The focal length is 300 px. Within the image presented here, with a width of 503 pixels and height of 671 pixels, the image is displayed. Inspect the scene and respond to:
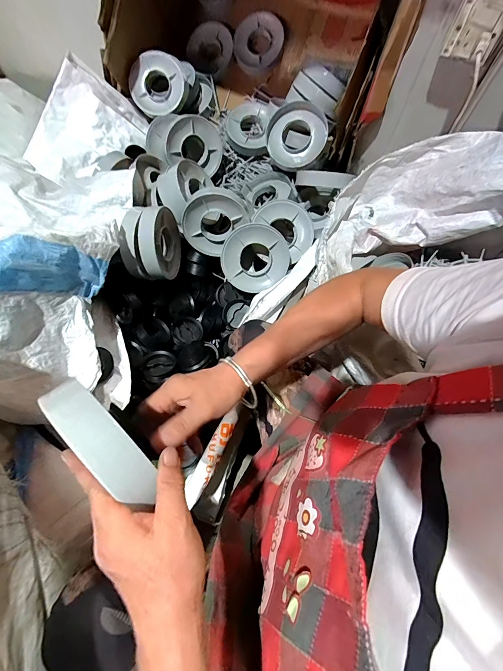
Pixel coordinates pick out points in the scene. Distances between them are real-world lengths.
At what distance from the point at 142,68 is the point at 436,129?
2.790ft

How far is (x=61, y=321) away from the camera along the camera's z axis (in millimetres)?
580

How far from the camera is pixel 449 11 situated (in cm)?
58.4

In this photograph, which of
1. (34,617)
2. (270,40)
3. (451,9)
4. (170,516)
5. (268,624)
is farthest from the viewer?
(270,40)

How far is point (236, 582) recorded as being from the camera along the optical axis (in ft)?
1.214

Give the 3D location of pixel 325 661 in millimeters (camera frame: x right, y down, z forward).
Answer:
(45, 197, 184)

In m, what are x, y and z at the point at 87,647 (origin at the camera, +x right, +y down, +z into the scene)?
(-0.166, 0.316, 0.309)

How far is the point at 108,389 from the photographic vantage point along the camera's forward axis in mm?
621

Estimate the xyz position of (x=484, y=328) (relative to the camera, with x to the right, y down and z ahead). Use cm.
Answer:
(16.0, -0.5, 20.9)

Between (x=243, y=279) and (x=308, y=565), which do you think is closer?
(x=308, y=565)

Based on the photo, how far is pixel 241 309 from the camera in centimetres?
77.0

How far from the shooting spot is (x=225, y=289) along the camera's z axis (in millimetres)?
780

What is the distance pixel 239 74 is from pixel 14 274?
3.452 feet

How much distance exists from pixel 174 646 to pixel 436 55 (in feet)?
3.192

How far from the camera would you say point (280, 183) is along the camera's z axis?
2.934 feet

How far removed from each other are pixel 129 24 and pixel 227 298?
84.3 centimetres

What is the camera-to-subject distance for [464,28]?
1.843 feet

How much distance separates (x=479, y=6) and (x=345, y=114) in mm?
259

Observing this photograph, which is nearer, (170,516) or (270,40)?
(170,516)

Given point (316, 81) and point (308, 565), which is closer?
point (308, 565)

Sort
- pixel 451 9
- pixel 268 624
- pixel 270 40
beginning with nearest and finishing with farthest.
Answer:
1. pixel 268 624
2. pixel 451 9
3. pixel 270 40

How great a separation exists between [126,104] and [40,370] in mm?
867

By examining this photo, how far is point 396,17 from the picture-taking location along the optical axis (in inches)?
25.51
